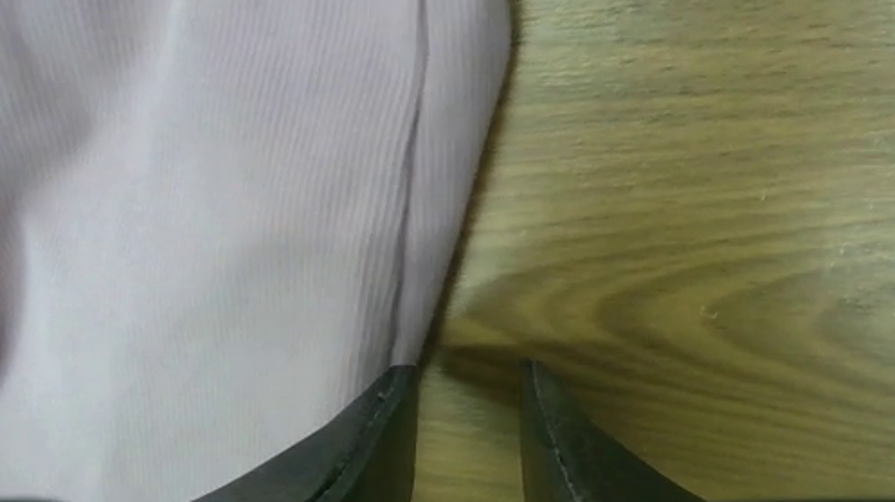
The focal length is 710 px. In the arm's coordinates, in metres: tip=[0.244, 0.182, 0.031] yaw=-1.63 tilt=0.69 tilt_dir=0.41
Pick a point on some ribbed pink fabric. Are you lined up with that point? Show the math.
Ribbed pink fabric: at (206, 72)
Spot straight below the gripper: (478, 369)
Gap right in the picture ≈ -0.056 m
Gap up in the picture ≈ 0.064 m
Picture right, in the arm's axes = (cos(yaw), sin(yaw)) = (cos(-1.63), sin(-1.63)) = (-0.059, -0.998)
Picture up, in the arm's axes = (-sin(yaw), cos(yaw)) = (0.998, -0.059)
Move = gap right × picture right + gap up × picture up = -0.056 × (-0.059, -0.998) + 0.064 × (0.998, -0.059) = (0.067, 0.052) m
New position = tip + move = (0.244, 0.182) + (0.067, 0.052) = (0.311, 0.234) m
Length of the move = √(0.067² + 0.052²) = 0.085 m
Lined up (within 0.02 m)? 0.085 ≥ 0.02, so no
